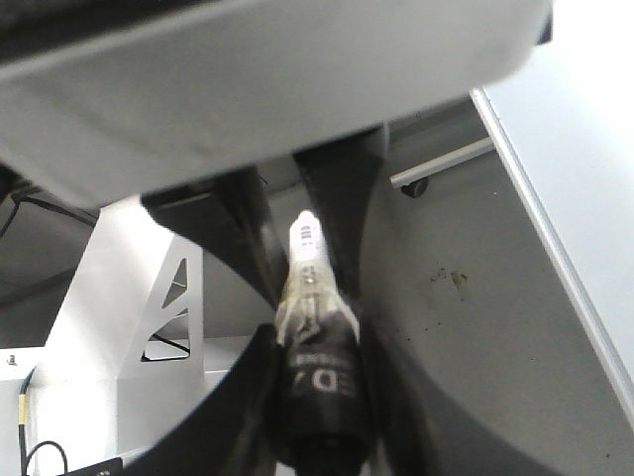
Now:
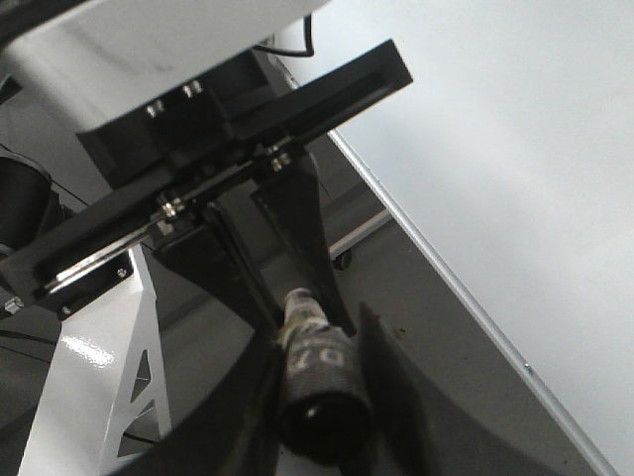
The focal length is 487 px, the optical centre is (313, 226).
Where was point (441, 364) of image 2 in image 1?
[500, 321]
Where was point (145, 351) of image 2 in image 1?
[184, 260]
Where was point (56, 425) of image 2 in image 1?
[85, 313]
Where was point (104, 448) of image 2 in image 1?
[129, 348]
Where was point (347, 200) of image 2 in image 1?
[440, 120]
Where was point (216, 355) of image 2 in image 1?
hidden
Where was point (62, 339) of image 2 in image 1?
[100, 228]
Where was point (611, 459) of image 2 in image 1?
out of view
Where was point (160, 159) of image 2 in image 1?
hidden
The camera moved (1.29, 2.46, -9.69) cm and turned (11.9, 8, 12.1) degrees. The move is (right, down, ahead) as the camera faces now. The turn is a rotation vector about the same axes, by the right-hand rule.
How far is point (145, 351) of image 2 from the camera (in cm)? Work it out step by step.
Same point in image 1: (184, 260)
Lens distortion: small
With the camera's turn undone = (184, 260) rotated by (-11.9, -8, -12.1) degrees = (123, 405)
Parallax in y = 405 - 351 = 54 px
Pixels from centre = 405 - 226 = 179 px
Depth = (focal length * move down - pixels from centre * move ahead) / parallax = (487 * 2.46 - 179 * (-9.69)) / 54 = (1198.02 - (-1734.51)) / 54 = 2932.53 / 54 = 54.3 cm
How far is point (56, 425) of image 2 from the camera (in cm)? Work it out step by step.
Same point in image 1: (85, 313)
Lens distortion: small
With the camera's turn undone = (85, 313) rotated by (-11.9, -8, -12.1) degrees = (14, 498)
Parallax in y = 498 - 425 = 73 px
Pixels from centre = 498 - 226 = 272 px
Depth = (focal length * move down - pixels from centre * move ahead) / parallax = (487 * 2.46 - 272 * (-9.69)) / 73 = (1198.02 - (-2635.68)) / 73 = 3833.7 / 73 = 52.5 cm
